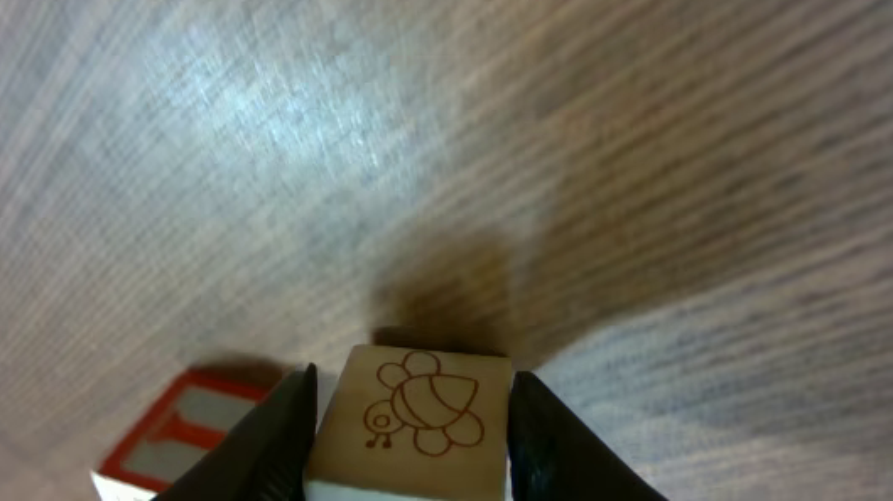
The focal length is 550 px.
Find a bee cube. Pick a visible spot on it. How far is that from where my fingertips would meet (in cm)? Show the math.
Where the fingertips would meet: at (410, 396), depth ≈ 9.5 cm
Bee cube: at (411, 441), depth ≈ 8.6 cm
Ahead = object depth − fingertip depth = 8.6 − 9.5 = -0.9 cm
Right of the fingertips ≈ 0.0 cm
Down from the fingertips ≈ 0.4 cm
Distance = √(ahead² + right² + down²) = √((-0.9)² + 0.0² + 0.4²) = 1.0 cm
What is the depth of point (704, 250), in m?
0.08
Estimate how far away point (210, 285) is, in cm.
11.7
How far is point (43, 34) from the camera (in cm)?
9.9
